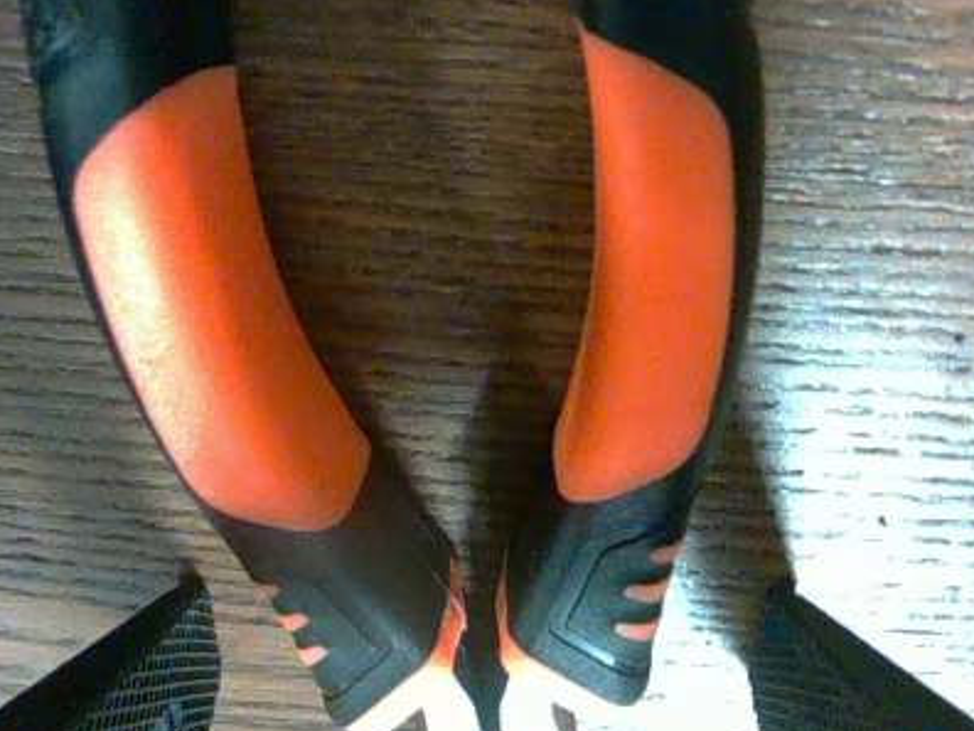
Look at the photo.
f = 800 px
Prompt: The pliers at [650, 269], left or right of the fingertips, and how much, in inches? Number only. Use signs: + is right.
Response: +0.5

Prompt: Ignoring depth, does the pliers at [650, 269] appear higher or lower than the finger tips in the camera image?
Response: higher

